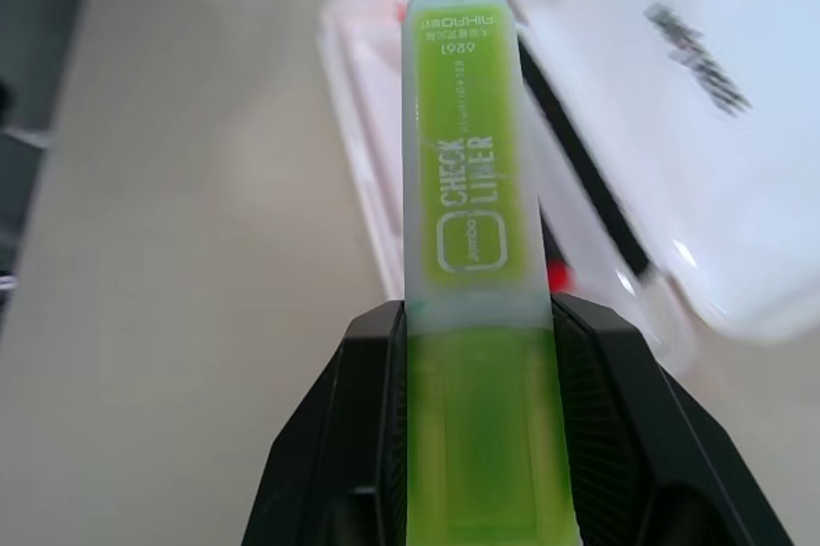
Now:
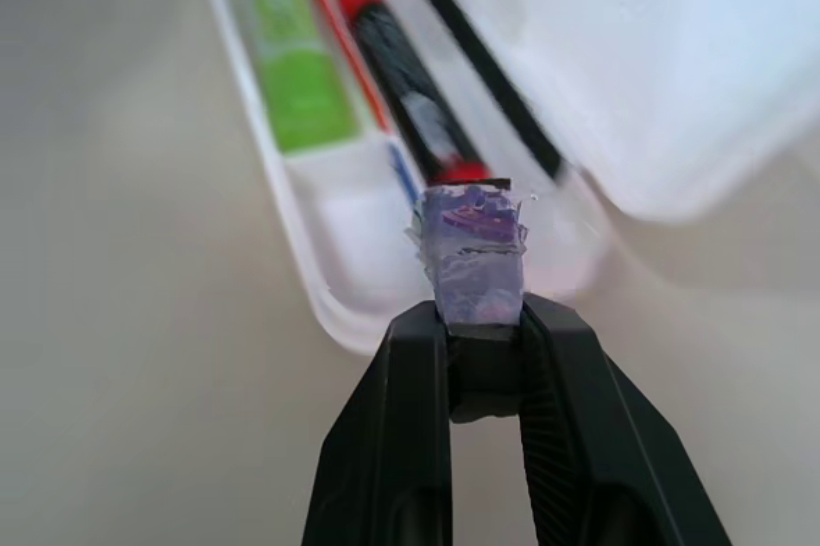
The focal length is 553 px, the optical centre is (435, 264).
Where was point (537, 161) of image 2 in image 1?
[623, 260]
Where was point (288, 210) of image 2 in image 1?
[395, 289]
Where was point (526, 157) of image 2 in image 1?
[613, 254]
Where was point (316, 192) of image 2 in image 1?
hidden
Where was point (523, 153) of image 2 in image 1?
[610, 250]
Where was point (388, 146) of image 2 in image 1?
hidden
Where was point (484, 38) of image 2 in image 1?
[580, 133]
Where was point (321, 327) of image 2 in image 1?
hidden
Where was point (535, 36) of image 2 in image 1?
[632, 141]
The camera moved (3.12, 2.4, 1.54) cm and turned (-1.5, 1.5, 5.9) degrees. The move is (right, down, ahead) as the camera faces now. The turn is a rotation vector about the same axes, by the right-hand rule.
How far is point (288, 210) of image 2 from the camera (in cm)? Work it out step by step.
Match in image 1: (395, 289)
Lens distortion: small
Corrected for the turn = (395, 289) rotated by (1.5, -1.5, -5.9) degrees = (383, 279)
Disparity in x = 383 - 288 = 95 px
Pixels from centre = 383 - 435 = -52 px
Depth = (focal length * move right - pixels from centre * move ahead) / disparity = (553 * 3.12 - (-52) * 1.54) / 95 = (1725.36 - (-80.08)) / 95 = 1805.44 / 95 = 19.0 cm
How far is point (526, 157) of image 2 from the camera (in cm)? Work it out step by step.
Match in image 1: (613, 254)
Lens distortion: small
Corrected for the turn = (613, 254) rotated by (1.5, -1.5, -5.9) degrees = (595, 222)
Disparity in x = 595 - 526 = 69 px
Pixels from centre = 595 - 435 = 160 px
Depth = (focal length * move right - pixels from centre * move ahead) / disparity = (553 * 3.12 - 160 * 1.54) / 69 = (1725.36 - 246.4) / 69 = 1478.96 / 69 = 21.4 cm
